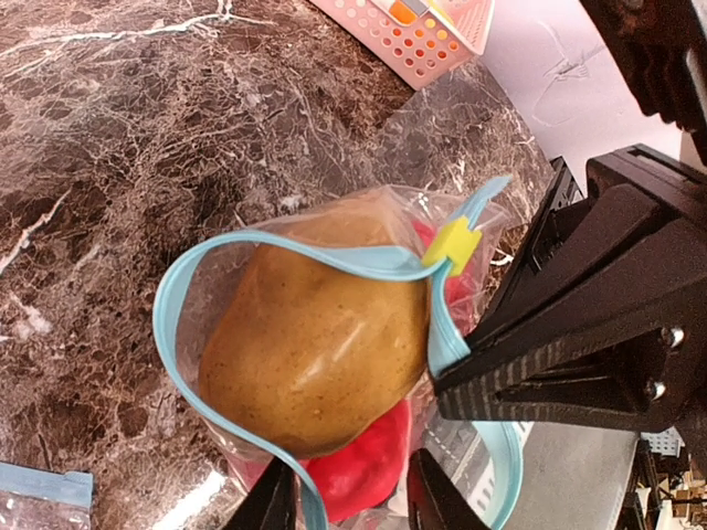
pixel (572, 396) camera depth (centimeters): 8.9
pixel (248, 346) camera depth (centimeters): 9.4
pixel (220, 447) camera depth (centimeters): 17.0
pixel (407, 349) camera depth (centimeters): 9.4
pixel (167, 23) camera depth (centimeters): 21.6
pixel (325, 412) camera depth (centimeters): 9.1
